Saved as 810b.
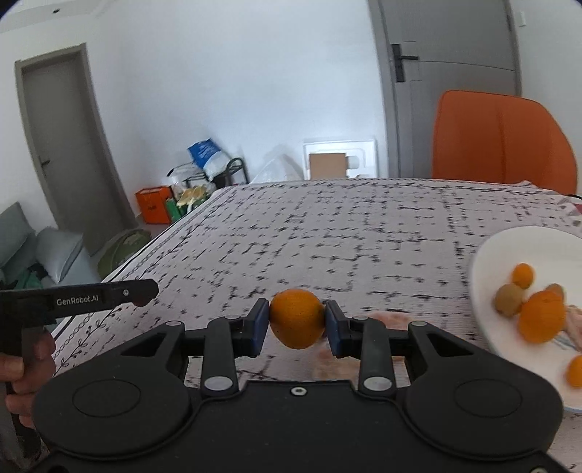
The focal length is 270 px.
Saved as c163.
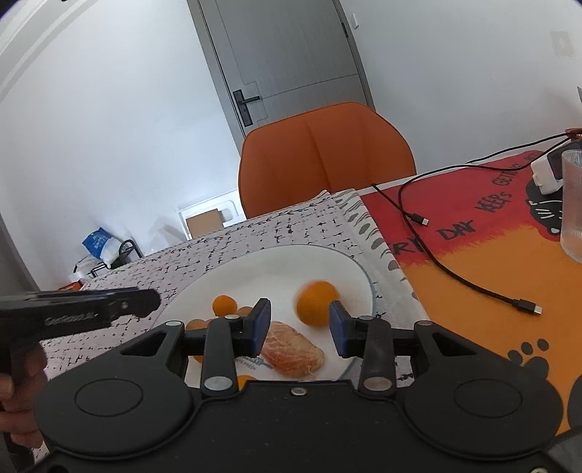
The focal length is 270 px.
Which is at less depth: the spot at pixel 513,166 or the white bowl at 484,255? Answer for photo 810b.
white bowl at 484,255
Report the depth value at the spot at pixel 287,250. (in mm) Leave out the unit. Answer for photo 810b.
313
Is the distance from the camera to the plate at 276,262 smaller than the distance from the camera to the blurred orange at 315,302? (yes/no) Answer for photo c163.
No.
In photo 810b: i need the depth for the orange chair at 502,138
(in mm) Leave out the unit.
540
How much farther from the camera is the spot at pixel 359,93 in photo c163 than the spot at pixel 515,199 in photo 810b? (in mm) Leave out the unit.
1154
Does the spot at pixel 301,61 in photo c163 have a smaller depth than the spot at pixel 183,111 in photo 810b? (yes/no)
Yes.
